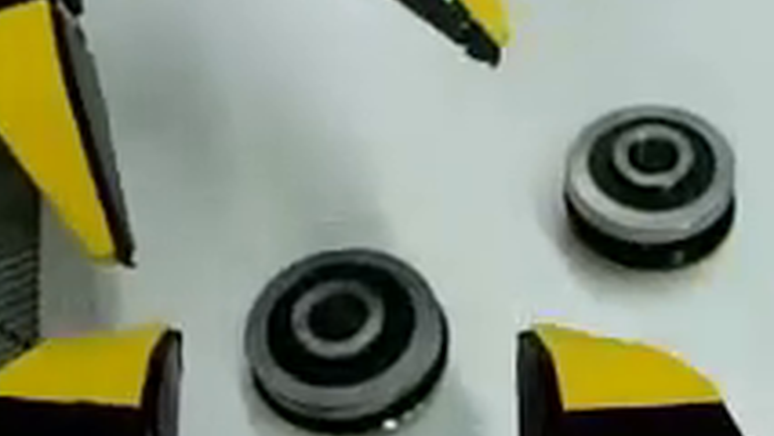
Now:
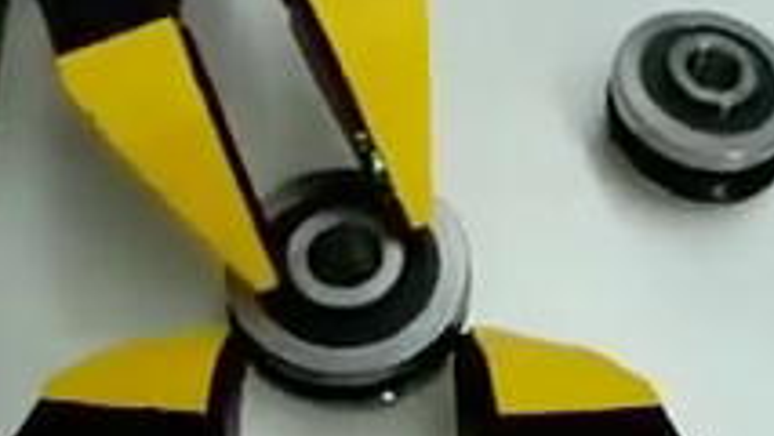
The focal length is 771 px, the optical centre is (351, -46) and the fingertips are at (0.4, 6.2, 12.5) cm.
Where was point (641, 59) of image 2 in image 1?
[589, 158]
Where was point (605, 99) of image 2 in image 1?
[561, 194]
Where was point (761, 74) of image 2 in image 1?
[697, 151]
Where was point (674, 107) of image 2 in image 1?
[620, 194]
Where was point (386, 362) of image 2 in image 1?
[382, 395]
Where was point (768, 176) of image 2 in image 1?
[717, 237]
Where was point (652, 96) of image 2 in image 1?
[601, 188]
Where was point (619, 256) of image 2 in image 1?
[586, 320]
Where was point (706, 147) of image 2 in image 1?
[654, 223]
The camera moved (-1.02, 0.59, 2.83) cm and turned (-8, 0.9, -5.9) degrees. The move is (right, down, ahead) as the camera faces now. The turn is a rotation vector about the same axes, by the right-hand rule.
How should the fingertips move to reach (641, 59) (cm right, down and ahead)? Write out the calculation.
Match in image 1: (589, 158)
Lens distortion: noticeable, but triangulation still works here
Without the rotation = (589, 158) rotated by (8, -0.9, 5.9) degrees = (553, 68)
Shift in x = 553 - 641 = -88 px
Pixels from centre = 553 - 351 = 202 px
Depth = (focal length × move right - pixels from centre × move ahead) / shift = (771 × (-1.02) - 202 × 2.83) / (-88) = (-786.42 - 571.66) / (-88) = -1358.08 / (-88) = 15.4 cm
Right of the camera ≈ 6.2 cm
Down from the camera ≈ 2.2 cm
From the fingertips = (right, down, depth) - fingertips = (6.2, 2.2, 15.4) - (0.4, 6.2, 12.5) = (5.8, -4.0, 2.9) cm
If I closed now, would that point be between the fingertips? no
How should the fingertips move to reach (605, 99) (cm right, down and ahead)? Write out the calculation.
Match in image 1: (561, 194)
Lens distortion: noticeable, but triangulation still works here
Without the rotation = (561, 194) rotated by (8, -0.9, 5.9) degrees = (522, 98)
Shift in x = 522 - 605 = -83 px
Pixels from centre = 522 - 351 = 171 px
Depth = (focal length × move right - pixels from centre × move ahead) / shift = (771 × (-1.02) - 171 × 2.83) / (-83) = (-786.42 - 483.93) / (-83) = -1270.35 / (-83) = 15.3 cm
Right of the camera ≈ 5.3 cm
Down from the camera ≈ 3.0 cm
From the fingertips = (right, down, depth) - fingertips = (5.3, 3.0, 15.3) - (0.4, 6.2, 12.5) = (4.9, -3.2, 2.8) cm
If I closed now, would that point be between the fingertips? no
